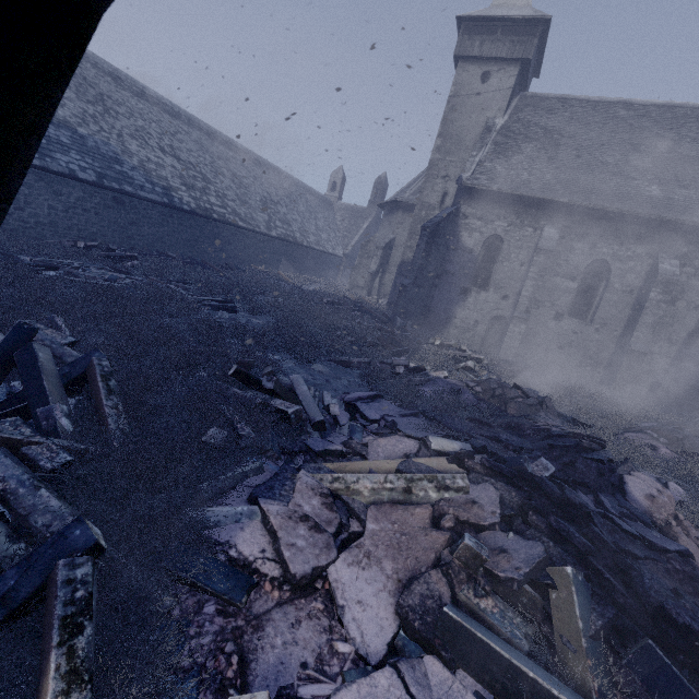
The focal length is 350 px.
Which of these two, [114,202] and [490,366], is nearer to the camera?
[490,366]

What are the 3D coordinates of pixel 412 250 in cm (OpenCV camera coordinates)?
(359, -564, 1995)

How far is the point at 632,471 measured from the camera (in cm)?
496

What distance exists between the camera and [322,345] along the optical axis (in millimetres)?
8859

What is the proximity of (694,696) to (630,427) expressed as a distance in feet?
26.7

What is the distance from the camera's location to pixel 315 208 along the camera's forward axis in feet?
118

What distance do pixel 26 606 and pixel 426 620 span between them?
7.64 ft

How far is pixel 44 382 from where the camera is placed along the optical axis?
11.5 ft

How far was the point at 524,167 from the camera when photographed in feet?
52.5

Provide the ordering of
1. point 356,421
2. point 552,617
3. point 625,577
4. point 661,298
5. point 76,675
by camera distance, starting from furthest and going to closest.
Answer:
point 661,298 > point 356,421 > point 625,577 > point 552,617 > point 76,675

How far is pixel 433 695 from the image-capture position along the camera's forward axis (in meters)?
2.10

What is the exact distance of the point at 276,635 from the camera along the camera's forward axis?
7.49ft

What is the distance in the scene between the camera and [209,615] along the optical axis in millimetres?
2275

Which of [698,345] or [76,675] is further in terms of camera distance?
[698,345]

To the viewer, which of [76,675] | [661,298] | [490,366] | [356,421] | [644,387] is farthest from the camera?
[644,387]

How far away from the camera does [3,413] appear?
3.33m

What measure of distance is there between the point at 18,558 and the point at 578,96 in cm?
2491

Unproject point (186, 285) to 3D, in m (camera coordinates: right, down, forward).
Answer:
(-5.71, -2.24, 12.23)

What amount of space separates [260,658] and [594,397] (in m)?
11.6

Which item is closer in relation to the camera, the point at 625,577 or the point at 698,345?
the point at 625,577

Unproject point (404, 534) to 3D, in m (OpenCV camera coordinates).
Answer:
(0.48, 1.62, 3.06)

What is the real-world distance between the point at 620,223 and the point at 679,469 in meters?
11.7

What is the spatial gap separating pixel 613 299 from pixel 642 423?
700 cm
